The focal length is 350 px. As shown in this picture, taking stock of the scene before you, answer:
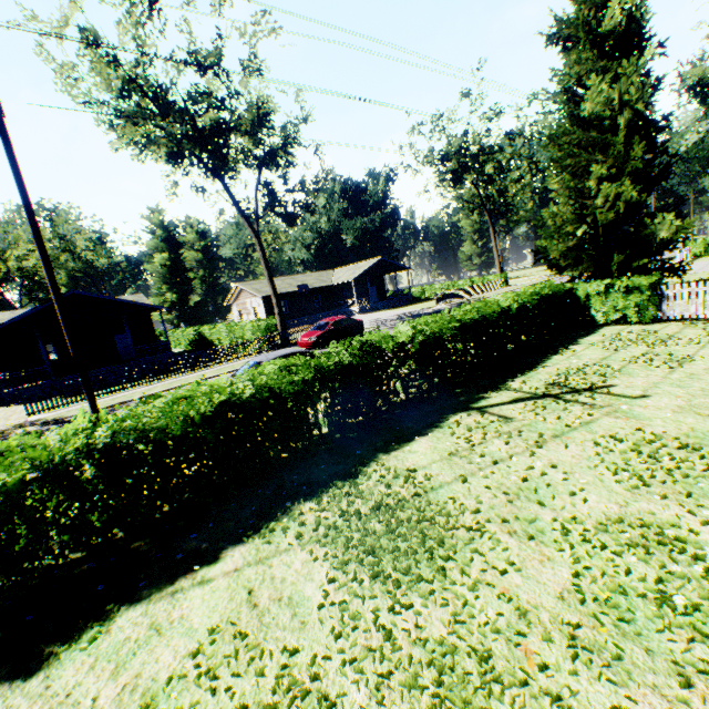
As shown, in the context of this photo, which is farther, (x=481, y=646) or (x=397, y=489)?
(x=397, y=489)

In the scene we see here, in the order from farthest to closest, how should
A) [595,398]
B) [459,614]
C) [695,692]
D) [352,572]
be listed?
[595,398]
[352,572]
[459,614]
[695,692]

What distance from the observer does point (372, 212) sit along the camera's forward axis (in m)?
61.3

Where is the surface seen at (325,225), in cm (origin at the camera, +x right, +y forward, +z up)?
(-523, 6316, 2299)

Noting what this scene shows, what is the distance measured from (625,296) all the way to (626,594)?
14.2 meters

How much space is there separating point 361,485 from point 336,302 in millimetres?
43515

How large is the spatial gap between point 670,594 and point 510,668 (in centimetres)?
170

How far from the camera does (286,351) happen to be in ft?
40.1

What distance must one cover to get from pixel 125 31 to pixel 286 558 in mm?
25837

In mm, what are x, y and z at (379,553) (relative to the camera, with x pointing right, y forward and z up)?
(310, 4402, -2469)

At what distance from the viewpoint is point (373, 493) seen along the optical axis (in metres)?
5.70

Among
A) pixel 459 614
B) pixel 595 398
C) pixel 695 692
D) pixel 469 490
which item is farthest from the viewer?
pixel 595 398

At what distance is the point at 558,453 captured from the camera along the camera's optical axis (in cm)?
593

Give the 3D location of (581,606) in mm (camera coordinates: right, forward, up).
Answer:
(2133, 3338, -2373)

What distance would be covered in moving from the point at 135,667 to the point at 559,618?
416 centimetres

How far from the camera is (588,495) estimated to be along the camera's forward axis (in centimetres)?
480

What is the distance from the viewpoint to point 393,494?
557cm

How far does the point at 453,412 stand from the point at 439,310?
2469 centimetres

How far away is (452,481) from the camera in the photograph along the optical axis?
5707 mm

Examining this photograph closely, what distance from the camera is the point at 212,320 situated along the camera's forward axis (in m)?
76.7

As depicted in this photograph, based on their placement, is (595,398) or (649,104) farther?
(649,104)

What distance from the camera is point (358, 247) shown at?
6116 cm

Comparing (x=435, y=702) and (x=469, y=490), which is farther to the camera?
(x=469, y=490)
